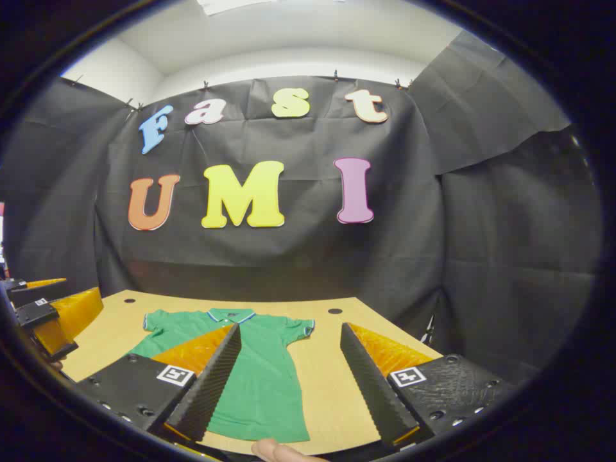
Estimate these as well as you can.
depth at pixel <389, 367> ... 75 mm
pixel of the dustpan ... no dustpan visible
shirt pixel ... <265, 378>
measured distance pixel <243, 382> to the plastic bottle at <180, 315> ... not in this picture
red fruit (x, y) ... no red fruit visible
